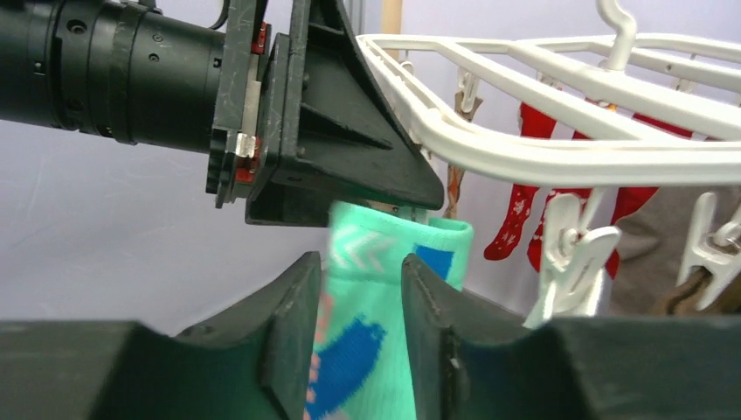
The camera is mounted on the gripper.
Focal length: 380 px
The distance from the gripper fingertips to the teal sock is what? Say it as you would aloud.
Fifty-seven millimetres.
